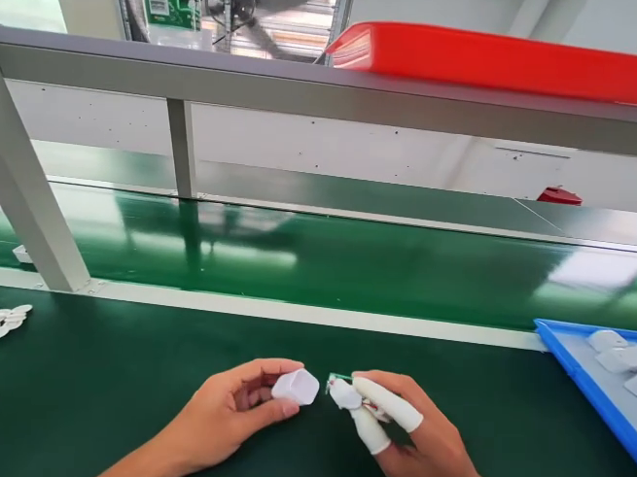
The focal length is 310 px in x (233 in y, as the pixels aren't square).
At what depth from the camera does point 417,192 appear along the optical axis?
3.866ft

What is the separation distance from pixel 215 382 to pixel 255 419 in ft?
0.18

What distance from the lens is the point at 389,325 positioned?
476 millimetres

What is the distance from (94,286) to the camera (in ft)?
1.69

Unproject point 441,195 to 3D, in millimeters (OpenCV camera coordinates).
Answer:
(488, -225, 1209)

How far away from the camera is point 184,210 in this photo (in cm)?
88.7

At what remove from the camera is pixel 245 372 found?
330 mm

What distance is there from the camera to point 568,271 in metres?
3.22

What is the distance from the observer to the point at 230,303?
1.660 ft

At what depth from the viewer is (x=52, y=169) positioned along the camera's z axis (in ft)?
2.66

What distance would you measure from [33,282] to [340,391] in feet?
1.77

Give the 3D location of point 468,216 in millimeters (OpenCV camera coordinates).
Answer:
(617, -123, 1271)

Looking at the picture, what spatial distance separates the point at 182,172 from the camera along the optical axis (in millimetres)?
780

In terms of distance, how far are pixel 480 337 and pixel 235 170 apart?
1.33 metres

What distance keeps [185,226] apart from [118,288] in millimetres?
450

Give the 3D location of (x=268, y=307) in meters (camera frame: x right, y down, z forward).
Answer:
(-0.079, 0.142, 0.500)
